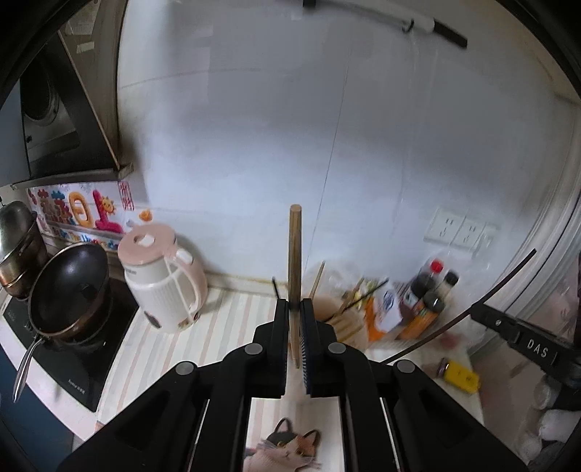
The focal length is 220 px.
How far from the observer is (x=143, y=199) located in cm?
43.2

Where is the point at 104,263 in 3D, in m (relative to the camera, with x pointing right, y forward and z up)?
(-0.458, 0.401, -0.042)

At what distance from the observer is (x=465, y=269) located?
0.474 metres

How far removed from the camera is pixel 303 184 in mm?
395

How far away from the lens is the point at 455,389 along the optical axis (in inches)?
14.73

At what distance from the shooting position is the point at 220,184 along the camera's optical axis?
406 millimetres

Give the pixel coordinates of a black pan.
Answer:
[69, 287]

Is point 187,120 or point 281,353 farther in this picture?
point 187,120

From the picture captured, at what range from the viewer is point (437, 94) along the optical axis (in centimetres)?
24.6

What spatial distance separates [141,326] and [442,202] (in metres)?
0.760

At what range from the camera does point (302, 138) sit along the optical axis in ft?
1.115

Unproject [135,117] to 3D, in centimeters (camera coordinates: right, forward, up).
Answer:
(-30.7, 30.4, 25.7)

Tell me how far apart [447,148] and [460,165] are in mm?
51

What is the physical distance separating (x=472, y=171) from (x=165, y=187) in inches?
25.82

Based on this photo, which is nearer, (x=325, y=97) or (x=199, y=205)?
(x=325, y=97)

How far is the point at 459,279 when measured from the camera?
0.468m

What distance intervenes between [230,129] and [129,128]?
0.233 metres

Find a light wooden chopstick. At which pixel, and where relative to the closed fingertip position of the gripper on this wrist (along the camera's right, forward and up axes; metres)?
(294,254), offset (0.003, 0.001, 0.030)

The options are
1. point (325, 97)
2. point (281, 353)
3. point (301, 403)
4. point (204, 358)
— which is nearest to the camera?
point (281, 353)
